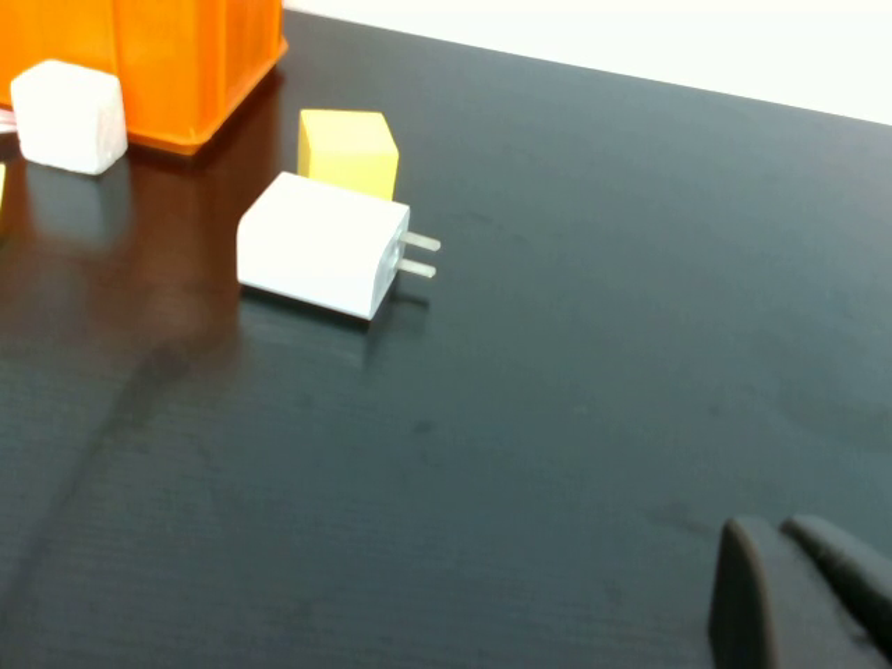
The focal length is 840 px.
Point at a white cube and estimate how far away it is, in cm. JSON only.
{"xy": [70, 105], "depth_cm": 34.7}
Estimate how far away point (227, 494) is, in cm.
25.2
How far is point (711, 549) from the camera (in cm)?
27.1
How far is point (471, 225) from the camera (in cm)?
39.2
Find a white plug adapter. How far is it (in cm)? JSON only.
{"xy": [324, 244], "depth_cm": 31.2}
